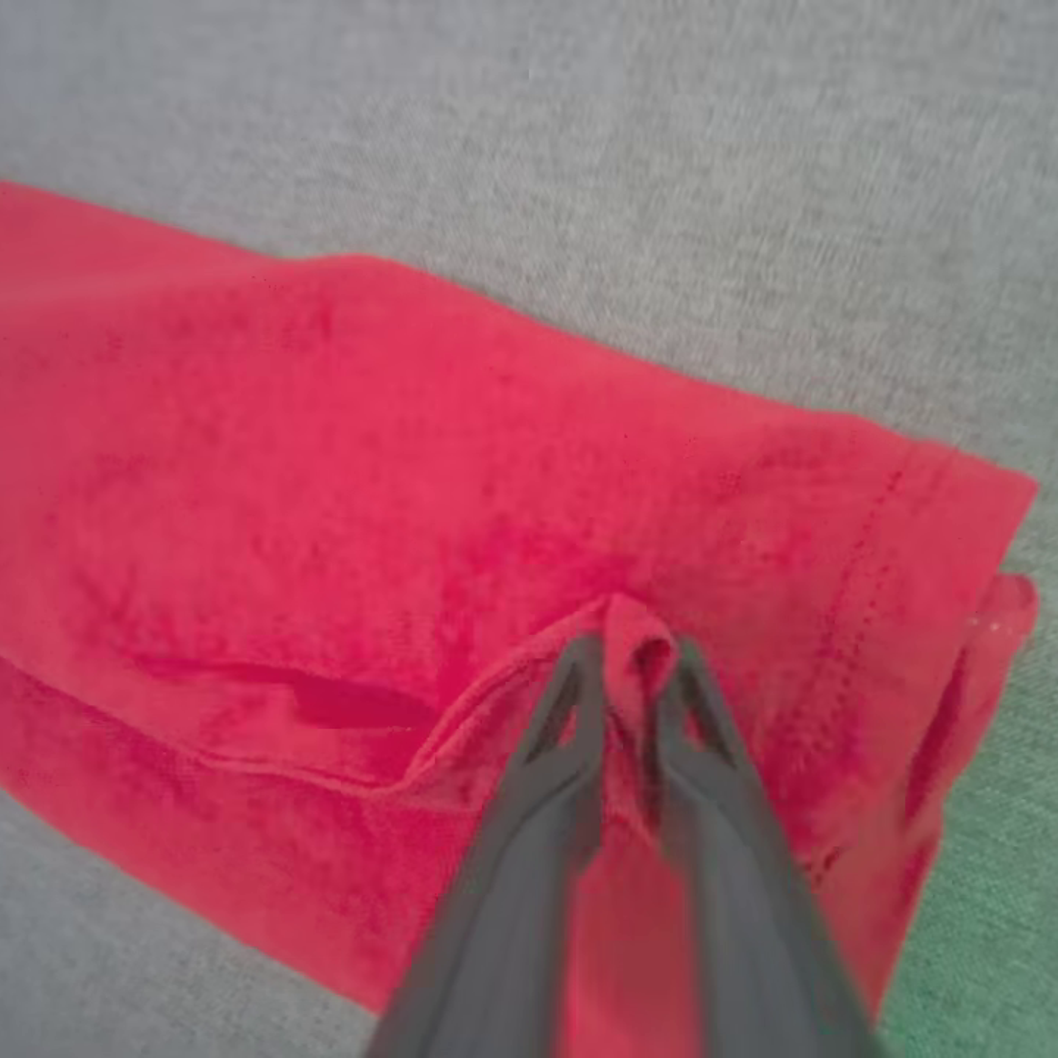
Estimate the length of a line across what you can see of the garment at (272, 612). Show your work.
Actual size ~ 12.5 cm
Edge pixels: (177, 898), (389, 262)
Apparent size = sqrt((389 - 177)**2 + (898 - 262)**2) = 670 px
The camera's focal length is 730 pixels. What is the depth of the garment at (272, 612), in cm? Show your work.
Depth = focal length * actual size / apparent size = 730 * 12.5 / 670 = 13.6 cm
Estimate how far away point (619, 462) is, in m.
0.12
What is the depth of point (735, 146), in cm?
13.9
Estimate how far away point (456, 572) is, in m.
0.12
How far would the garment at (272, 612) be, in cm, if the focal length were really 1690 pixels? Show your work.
Depth = focal length * actual size / apparent size = 1690 * 12.5 / 670 = 31.5 cm
